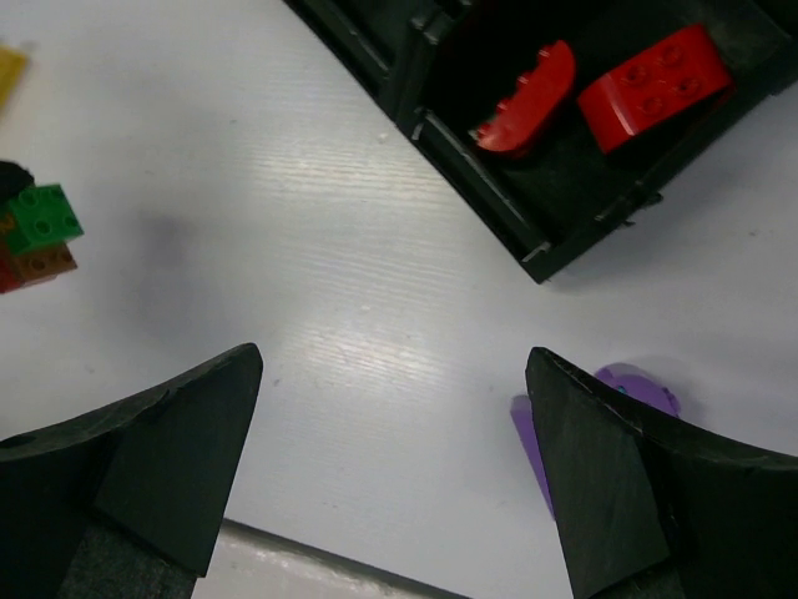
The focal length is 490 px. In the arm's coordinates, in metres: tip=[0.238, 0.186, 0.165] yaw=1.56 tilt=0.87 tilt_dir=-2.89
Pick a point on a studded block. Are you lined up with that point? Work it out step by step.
Studded block: pixel (655, 81)
Where the gripper would land if lowered straight down: (477, 318)
Gap right in the image: about 0.088 m
Gap up in the image: about 0.115 m
Image right, in the arm's axes = (cos(yaw), sin(yaw)) = (cos(1.56), sin(1.56)) = (0.011, 1.000)
Image up, in the arm's axes = (-sin(yaw), cos(yaw)) = (-1.000, 0.011)
Move = gap right * image right + gap up * image up = 0.088 * (0.011, 1.000) + 0.115 * (-1.000, 0.011) = (-0.114, 0.089) m
Target = tip + move = (0.238, 0.186) + (-0.114, 0.089) = (0.124, 0.275) m
Length of the move = sqrt((-0.114)^2 + 0.089^2) = 0.145 m
Lined up (within 0.02 m)? 0.145 >= 0.02, so no
